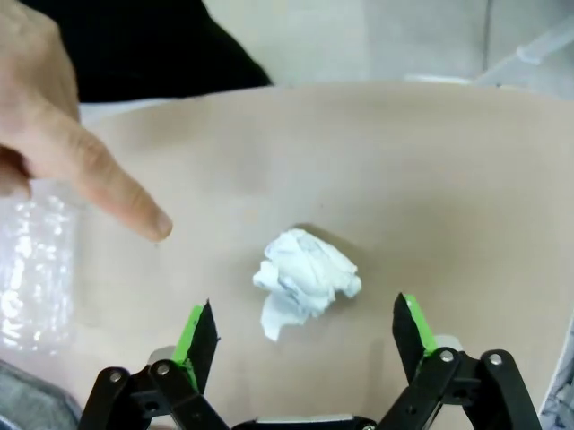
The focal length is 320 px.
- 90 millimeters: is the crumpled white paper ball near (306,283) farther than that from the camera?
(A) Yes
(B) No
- A
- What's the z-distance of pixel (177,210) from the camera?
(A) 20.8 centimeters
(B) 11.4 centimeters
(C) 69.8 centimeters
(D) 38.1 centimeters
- A
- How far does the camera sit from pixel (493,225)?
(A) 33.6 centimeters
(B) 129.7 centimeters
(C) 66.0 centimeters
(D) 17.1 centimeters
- D
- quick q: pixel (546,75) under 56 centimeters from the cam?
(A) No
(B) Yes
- A
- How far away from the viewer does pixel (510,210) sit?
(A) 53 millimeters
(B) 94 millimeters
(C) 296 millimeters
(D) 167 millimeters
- D
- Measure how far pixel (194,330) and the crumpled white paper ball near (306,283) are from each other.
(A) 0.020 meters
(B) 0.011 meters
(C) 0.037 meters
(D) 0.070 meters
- D
